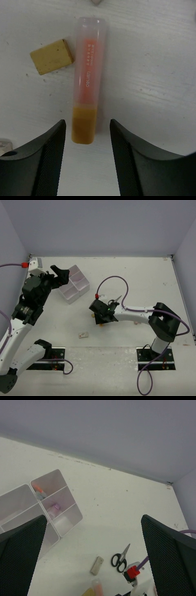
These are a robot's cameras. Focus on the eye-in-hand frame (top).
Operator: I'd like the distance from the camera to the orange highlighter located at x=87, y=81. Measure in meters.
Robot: Depth: 0.143 meters.
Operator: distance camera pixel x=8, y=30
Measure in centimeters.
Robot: The camera is 14.1 centimeters from pixel x=8, y=30.
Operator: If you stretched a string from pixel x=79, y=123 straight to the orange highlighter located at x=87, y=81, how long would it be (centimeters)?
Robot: 4.0 centimeters
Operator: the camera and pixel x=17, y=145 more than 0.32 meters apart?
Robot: nope
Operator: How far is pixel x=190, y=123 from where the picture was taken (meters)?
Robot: Close to 0.169 meters.
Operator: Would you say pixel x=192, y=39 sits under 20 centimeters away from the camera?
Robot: yep
